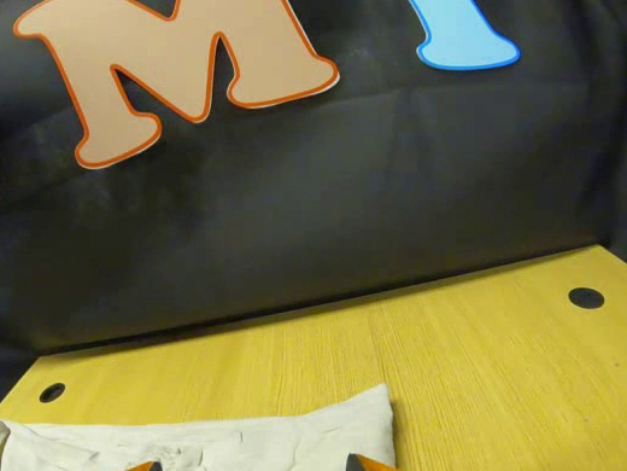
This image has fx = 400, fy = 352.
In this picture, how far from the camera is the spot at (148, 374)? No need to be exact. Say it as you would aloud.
Fifty-five centimetres

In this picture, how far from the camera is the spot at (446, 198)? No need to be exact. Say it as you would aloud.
Fifty-nine centimetres

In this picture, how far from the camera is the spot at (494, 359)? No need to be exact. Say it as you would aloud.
Forty-five centimetres

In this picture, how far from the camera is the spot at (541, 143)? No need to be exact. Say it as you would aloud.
Fifty-five centimetres

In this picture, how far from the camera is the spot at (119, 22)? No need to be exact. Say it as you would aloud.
Forty-four centimetres

